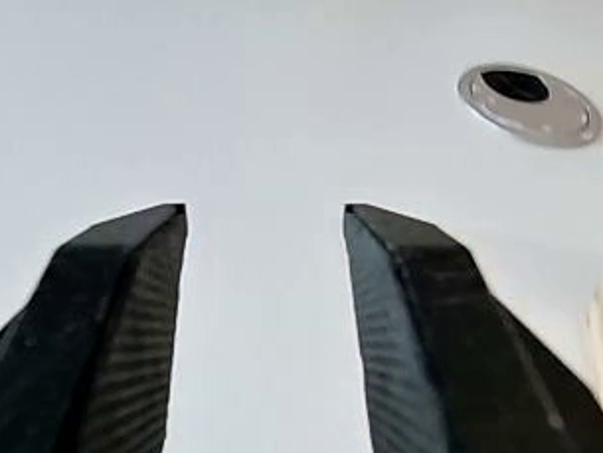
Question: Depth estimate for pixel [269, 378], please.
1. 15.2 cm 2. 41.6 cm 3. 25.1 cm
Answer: 1.

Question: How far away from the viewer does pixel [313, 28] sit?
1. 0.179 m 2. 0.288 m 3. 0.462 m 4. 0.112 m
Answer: 2.

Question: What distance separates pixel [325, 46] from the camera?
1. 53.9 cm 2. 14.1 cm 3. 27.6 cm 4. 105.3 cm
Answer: 3.

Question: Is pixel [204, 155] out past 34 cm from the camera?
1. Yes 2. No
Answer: 2.

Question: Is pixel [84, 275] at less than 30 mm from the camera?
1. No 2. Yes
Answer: 1.

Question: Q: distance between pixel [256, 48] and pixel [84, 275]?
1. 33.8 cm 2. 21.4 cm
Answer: 2.

